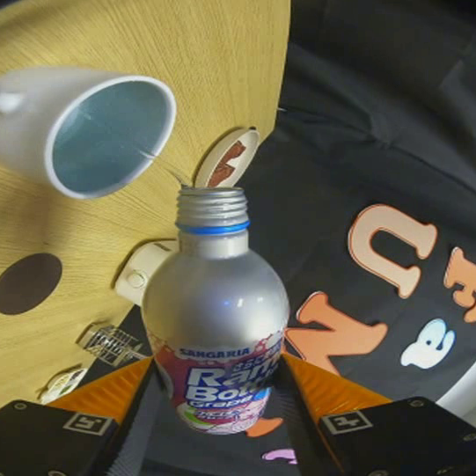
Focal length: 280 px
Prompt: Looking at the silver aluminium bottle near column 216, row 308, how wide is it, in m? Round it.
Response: Approximately 0.06 meters

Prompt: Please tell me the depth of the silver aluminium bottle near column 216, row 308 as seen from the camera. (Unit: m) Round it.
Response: Approximately 0.10 meters

